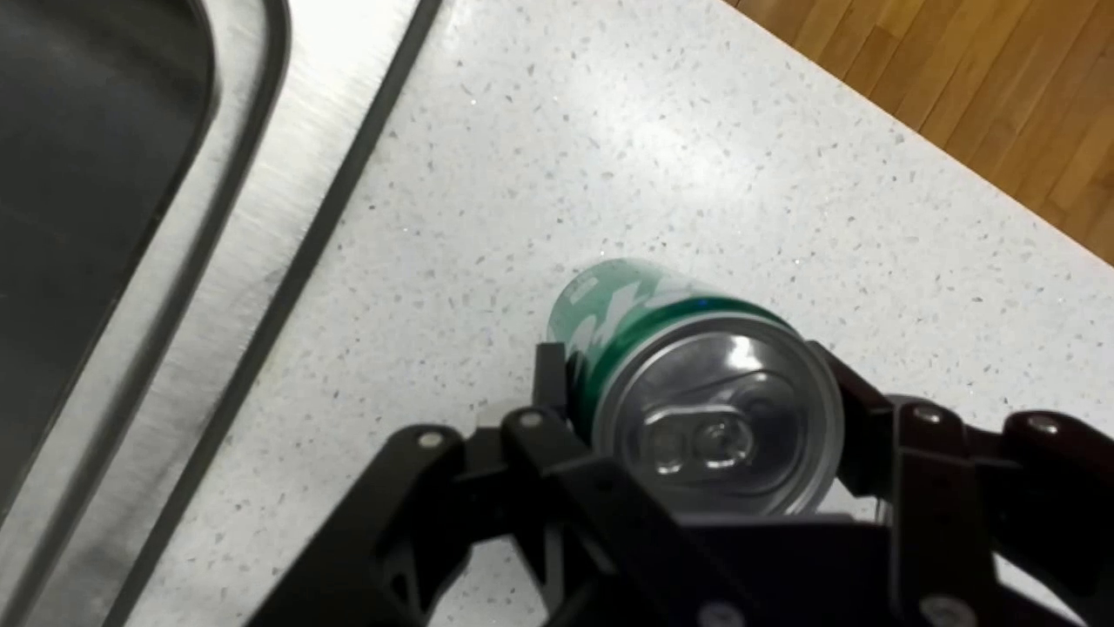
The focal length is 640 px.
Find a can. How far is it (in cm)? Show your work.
Position in the image: (706, 394)
Edge pixels: (567, 349), (838, 459)
Size in pixels = √((838 - 567)² + (459 - 349)²) = 292 px
True size ≈ 6.9 cm
Distance = focal length · true size / size in pixels = 640 · 6.9 / 292 = 15.1 cm
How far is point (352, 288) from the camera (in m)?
0.220
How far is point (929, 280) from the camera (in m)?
0.247
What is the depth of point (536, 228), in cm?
22.5
